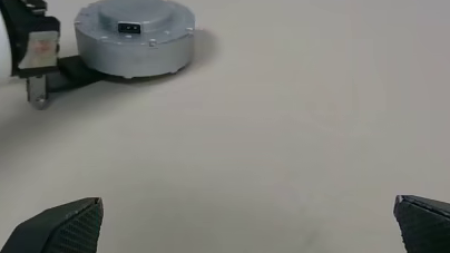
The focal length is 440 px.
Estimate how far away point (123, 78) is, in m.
0.344
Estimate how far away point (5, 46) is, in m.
0.251
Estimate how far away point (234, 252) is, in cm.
20.1
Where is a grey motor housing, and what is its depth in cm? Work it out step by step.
Location: (131, 36)
Edge pixels: (76, 36), (193, 36)
Apparent size = 193 - 76 = 117 px
Actual size ≈ 8.2 cm
Depth = focal length × actual size / apparent size = 440 × 8.2 / 117 = 30.8 cm
